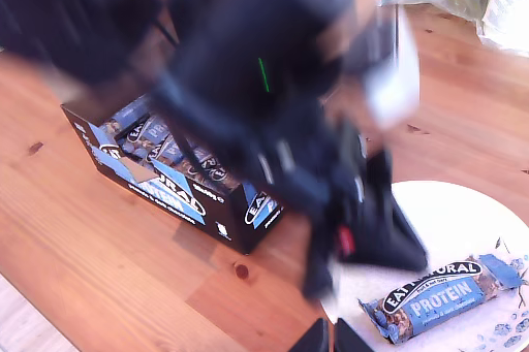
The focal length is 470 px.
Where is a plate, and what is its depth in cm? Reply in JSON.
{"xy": [459, 222], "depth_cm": 44.7}
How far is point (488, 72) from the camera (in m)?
0.614
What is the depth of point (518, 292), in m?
0.396
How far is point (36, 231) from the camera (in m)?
0.493
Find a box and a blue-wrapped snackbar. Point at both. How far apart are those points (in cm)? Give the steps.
Box: pixel (237, 214), depth ≈ 40.7 cm
Blue-wrapped snackbar: pixel (459, 286), depth ≈ 38.8 cm
Gap in the image plane ≈ 19.7 cm
Depth gap = 40.7 − 38.8 = 1.9 cm
Straight-line distance = √(gap in the image plane² + depth gap²) = √(19.7² + 1.9²) = 19.8 cm
